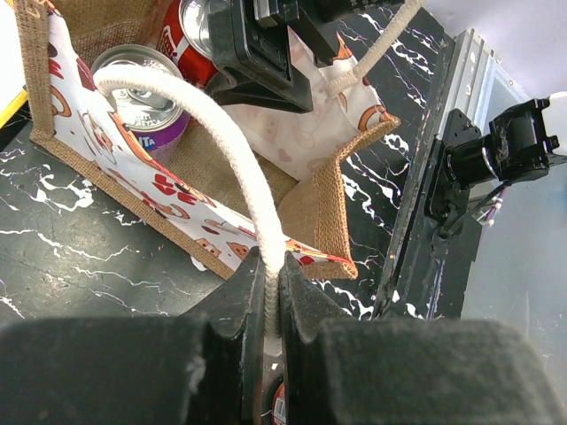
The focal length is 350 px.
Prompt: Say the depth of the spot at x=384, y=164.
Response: 17.8 inches

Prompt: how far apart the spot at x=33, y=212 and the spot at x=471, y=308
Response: 20.6 inches

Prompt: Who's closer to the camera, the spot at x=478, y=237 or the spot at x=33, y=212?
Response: the spot at x=33, y=212

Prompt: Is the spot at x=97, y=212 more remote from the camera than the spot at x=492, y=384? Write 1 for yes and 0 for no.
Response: 1

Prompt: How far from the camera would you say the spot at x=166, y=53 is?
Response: 8.9 inches

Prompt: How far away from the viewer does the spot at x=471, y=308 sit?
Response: 18.8 inches

